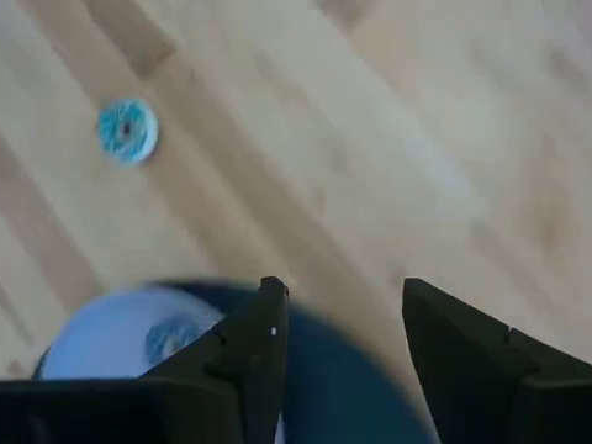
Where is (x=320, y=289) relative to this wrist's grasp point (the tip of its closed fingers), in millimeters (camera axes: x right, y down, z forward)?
(3, 27, 163)

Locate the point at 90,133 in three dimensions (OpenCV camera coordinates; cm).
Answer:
(-16.4, -7.0, 32.3)

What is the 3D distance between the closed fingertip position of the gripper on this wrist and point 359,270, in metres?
0.159

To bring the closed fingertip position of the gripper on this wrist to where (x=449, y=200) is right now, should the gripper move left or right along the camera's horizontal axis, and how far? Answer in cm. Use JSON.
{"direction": "right", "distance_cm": 8.2}

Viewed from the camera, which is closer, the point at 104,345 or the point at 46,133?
the point at 104,345

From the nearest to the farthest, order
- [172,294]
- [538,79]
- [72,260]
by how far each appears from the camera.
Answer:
[538,79]
[172,294]
[72,260]

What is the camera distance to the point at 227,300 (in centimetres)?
28.6

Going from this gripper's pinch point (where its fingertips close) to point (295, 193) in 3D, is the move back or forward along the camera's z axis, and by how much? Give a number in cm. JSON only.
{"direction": "forward", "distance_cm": 16.7}

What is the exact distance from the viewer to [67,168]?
13.01 inches

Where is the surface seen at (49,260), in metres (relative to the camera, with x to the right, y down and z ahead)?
(-0.206, 0.033, 0.338)

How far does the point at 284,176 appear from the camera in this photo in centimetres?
27.7

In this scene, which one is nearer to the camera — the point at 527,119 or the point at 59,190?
the point at 527,119

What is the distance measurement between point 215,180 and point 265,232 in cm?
5.4

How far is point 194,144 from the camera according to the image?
0.297m

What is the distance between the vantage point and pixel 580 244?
0.746ft

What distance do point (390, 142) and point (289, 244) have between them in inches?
3.78

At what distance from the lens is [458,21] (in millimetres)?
243

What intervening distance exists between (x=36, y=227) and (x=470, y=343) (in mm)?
370

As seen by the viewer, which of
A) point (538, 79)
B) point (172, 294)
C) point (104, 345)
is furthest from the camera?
point (104, 345)

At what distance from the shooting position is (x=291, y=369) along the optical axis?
10.82 inches

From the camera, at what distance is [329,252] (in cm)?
27.0

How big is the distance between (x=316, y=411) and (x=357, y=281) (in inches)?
3.67

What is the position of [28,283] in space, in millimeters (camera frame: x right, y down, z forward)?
(-228, 52, 345)

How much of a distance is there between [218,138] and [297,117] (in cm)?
6.0

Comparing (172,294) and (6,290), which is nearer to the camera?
(172,294)

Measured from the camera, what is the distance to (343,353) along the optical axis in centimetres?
26.4

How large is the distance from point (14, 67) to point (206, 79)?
0.183 meters
